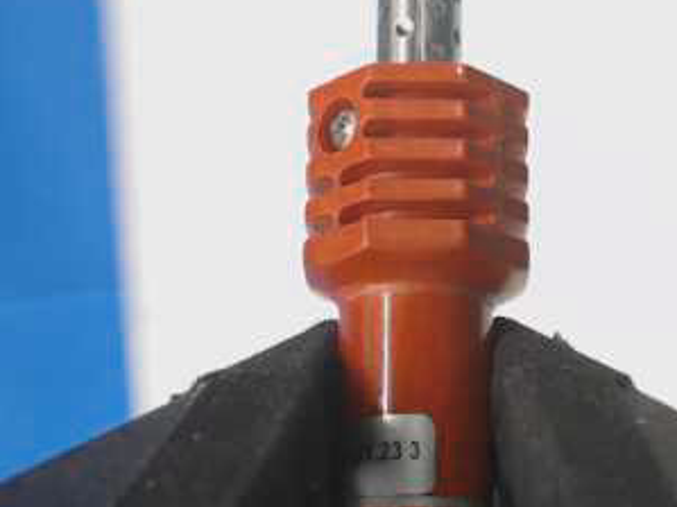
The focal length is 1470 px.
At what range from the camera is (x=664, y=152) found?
23.7 centimetres

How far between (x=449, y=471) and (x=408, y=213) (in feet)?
0.09

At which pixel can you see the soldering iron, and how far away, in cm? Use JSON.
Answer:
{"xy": [417, 207], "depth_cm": 14.6}

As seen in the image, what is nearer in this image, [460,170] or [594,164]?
[460,170]

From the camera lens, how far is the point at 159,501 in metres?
0.09

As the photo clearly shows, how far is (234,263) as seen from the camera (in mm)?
261

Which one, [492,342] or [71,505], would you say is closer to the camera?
[71,505]

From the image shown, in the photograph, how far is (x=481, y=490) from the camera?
0.14 m

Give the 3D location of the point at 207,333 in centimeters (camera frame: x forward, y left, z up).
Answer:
(26.0, 2.3, -1.4)

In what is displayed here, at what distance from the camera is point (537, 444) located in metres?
0.11

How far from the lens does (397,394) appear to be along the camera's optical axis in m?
0.14

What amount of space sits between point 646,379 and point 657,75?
51 mm

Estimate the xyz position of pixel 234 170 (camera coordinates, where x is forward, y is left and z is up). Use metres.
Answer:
(0.264, 0.018, 0.015)

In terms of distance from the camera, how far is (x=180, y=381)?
260 mm

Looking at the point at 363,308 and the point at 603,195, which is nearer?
the point at 363,308

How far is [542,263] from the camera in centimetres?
25.2

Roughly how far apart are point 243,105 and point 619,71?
0.218ft

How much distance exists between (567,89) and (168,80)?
7.2 centimetres
